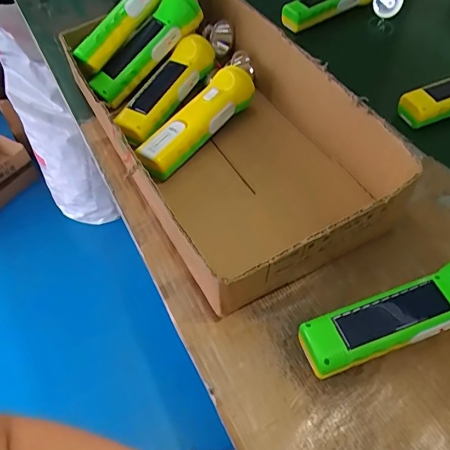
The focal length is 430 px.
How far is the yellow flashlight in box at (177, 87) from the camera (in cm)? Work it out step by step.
Edge pixels: (227, 22), (127, 139)
Actual size: about 19.0 cm
Size in the image = sqrt((227 - 127)^2 + (139 - 22)^2) = 154 px
Depth = focal length * actual size / size in the image = 430 * 19.0 / 154 = 53.1 cm
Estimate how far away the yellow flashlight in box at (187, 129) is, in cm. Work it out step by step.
Edge pixels: (147, 170), (248, 73)
Actual size: about 16.1 cm
Size in the image = sqrt((248 - 147)^2 + (170 - 73)^2) = 140 px
Depth = focal length * actual size / size in the image = 430 * 16.1 / 140 = 49.5 cm
